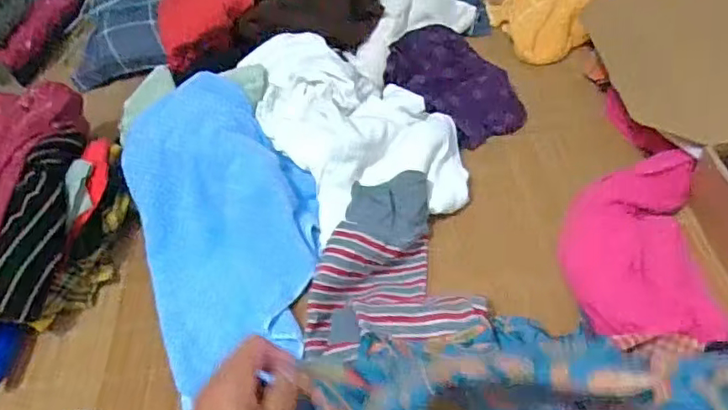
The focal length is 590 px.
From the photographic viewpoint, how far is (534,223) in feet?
2.34

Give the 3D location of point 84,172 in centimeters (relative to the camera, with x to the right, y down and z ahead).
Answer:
(-33.0, -3.8, 70.0)

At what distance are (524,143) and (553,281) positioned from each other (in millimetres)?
211

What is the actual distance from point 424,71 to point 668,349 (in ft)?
1.58

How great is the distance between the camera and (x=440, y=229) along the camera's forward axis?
71.6cm

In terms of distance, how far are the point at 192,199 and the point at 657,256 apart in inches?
20.46

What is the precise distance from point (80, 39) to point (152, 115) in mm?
351

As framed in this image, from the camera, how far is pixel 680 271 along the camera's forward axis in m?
0.61

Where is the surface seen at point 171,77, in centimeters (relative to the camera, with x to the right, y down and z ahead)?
(-27.8, -18.3, 85.3)

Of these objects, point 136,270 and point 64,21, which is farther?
point 64,21

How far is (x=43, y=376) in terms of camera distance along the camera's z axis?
62.9 centimetres

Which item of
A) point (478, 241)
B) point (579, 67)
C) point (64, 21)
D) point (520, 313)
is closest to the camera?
point (520, 313)

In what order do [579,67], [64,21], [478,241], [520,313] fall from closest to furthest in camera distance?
[520,313] → [478,241] → [579,67] → [64,21]

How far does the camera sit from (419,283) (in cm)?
66.4

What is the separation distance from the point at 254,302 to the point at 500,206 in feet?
1.05

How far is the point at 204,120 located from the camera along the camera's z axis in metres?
0.73

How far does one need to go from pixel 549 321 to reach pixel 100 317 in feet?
1.63

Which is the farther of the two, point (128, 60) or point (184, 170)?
point (128, 60)

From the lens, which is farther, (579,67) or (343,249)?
(579,67)

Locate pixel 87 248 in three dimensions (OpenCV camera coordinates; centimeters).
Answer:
(-31.8, 5.0, 68.1)

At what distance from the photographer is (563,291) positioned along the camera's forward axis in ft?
2.13

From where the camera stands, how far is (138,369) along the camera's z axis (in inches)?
24.61

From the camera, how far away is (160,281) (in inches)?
26.43
